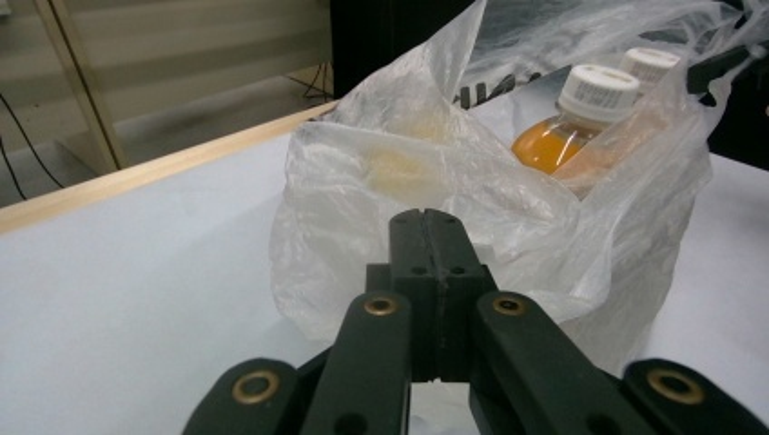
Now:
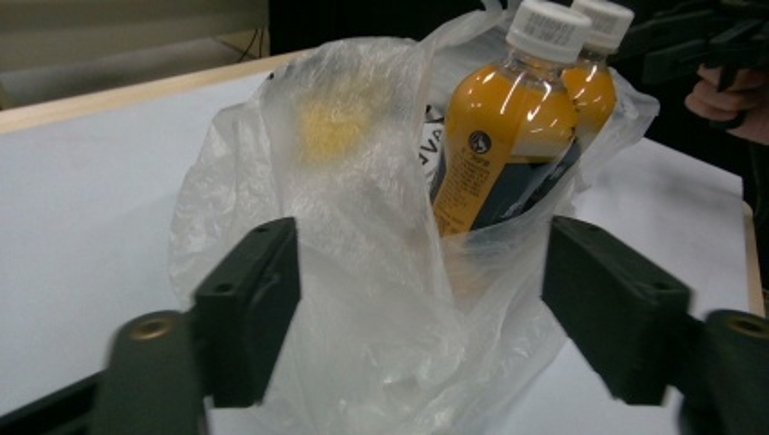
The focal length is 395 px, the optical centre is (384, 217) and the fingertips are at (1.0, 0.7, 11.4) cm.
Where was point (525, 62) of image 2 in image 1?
[576, 124]
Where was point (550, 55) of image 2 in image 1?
[600, 116]
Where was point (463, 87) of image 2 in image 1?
[521, 141]
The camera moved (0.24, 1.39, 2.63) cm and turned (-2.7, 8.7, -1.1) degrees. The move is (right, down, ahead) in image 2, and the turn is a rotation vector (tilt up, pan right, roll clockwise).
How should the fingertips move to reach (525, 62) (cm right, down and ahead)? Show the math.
Same point in image 1: (576, 124)
Lens distortion: small
With the camera's turn undone = (576, 124) rotated by (2.7, -8.7, 1.1) degrees = (510, 113)
Parallax in y = 113 - 62 = 51 px
Pixels from centre = 113 - 217 = -104 px
Depth = (focal length * move down - pixels from centre * move ahead) / parallax = (395 * 1.39 - (-104) * 2.63) / 51 = (549.05 - (-273.52)) / 51 = 822.57 / 51 = 16.1 cm
Right of the camera = (x - centre x) * depth / focal length = (525 - 384) * 16.1 / 395 = 5.7 cm
Down from the camera = (y - centre y) * depth / focal length = (62 - 217) * 16.1 / 395 = -6.3 cm
From the fingertips = (right, down, depth) - fingertips = (5.7, -6.3, 16.1) - (1.0, 0.7, 11.4) = (4.7, -7.0, 4.7) cm
Between the fingers? no
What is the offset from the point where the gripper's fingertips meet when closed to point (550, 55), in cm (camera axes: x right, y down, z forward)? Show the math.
Same point in image 1: (600, 116)
Lens distortion: small
With the camera's turn undone = (600, 116) rotated by (2.7, -8.7, 1.1) degrees = (532, 107)
Parallax in y = 107 - 55 = 52 px
Pixels from centre = 107 - 217 = -110 px
Depth = (focal length * move down - pixels from centre * move ahead) / parallax = (395 * 1.39 - (-110) * 2.63) / 52 = (549.05 - (-289.3)) / 52 = 838.35 / 52 = 16.1 cm
Right of the camera = (x - centre x) * depth / focal length = (550 - 384) * 16.1 / 395 = 6.8 cm
Down from the camera = (y - centre y) * depth / focal length = (55 - 217) * 16.1 / 395 = -6.6 cm
From the fingertips = (right, down, depth) - fingertips = (6.8, -6.6, 16.1) - (1.0, 0.7, 11.4) = (5.8, -7.3, 4.7) cm
Between the fingers? no
